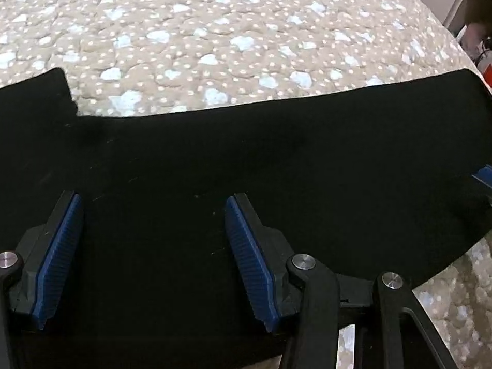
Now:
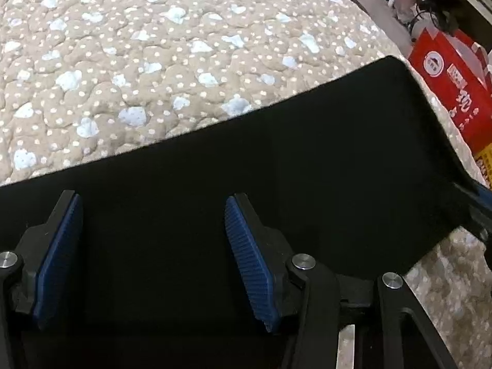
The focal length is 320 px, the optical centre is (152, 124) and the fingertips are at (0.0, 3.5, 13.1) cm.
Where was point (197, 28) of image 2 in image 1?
[337, 22]
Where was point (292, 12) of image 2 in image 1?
[403, 22]
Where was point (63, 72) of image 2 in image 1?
[237, 35]
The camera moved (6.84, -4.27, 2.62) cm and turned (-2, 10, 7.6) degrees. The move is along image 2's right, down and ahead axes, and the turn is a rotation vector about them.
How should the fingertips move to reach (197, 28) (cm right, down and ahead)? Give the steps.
Match in image 1: (337, 22)
Lens distortion: too large to triangulate
Depth ≈ 21.7 cm
Right of the camera ≈ 3.2 cm
Down from the camera ≈ -6.8 cm
Offset = (right, down, depth) - fingertips = (3.2, -6.8, 21.7) - (0.0, 3.5, 13.1) = (3.2, -10.3, 8.6) cm
Would the fingertips close on that exact spot? no
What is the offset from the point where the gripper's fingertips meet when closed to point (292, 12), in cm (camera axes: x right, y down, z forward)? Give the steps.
Match in image 1: (403, 22)
Lens distortion: too large to triangulate
Depth ≈ 22.9 cm
Right of the camera ≈ 11.3 cm
Down from the camera ≈ -9.1 cm
Offset = (right, down, depth) - fingertips = (11.3, -9.1, 22.9) - (0.0, 3.5, 13.1) = (11.3, -12.6, 9.8) cm
Would the fingertips close on that exact spot? no
